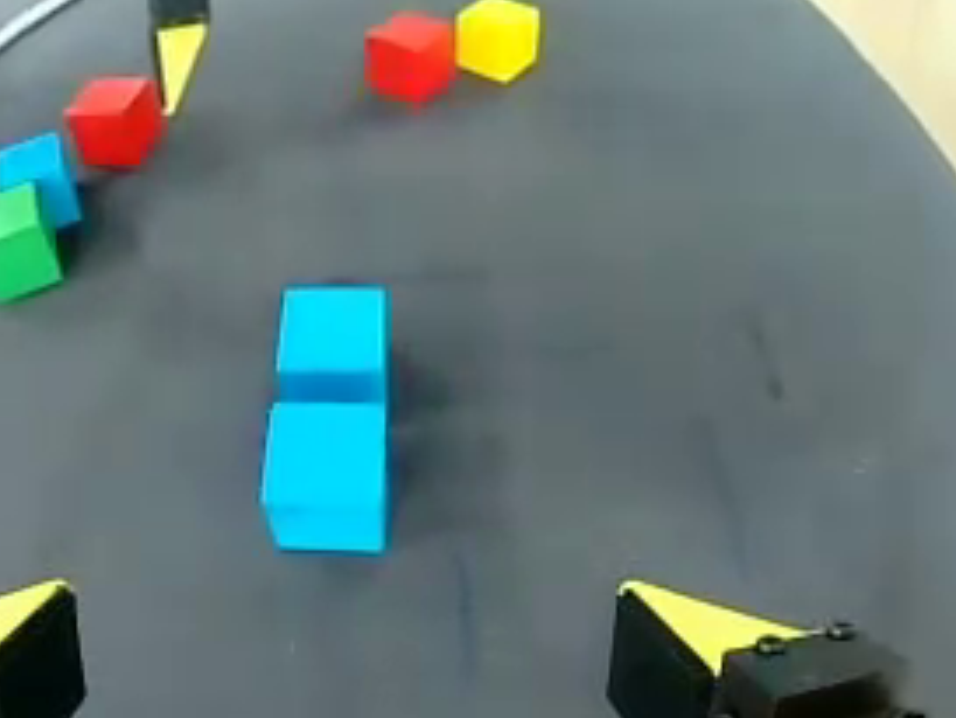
**If a scanner bar swept this photo starting at its right side, which would it pass over sooner, the green cube at pixel (12,239) or the yellow cube at pixel (502,29)?**
The yellow cube

**If the true camera distance of the blue cube at pixel (323,499) were mistakenly recorded as the distance of the red cube at pixel (113,117), would the recorded value for the red cube at pixel (113,117) be too low or too high?**
Too low

**From the camera's view, which side of the blue cube at pixel (323,499) faces away from the yellow cube at pixel (502,29), right or left, so a sideways reach there won't hit the yellow cube at pixel (502,29)?**
Left

**Compared with the red cube at pixel (113,117), does the blue cube at pixel (323,499) need the focus ring turned more toward infinity?**
No

**Reading the picture like a line of English text, which of the blue cube at pixel (323,499) or the red cube at pixel (113,117) would you reach first?**
The red cube

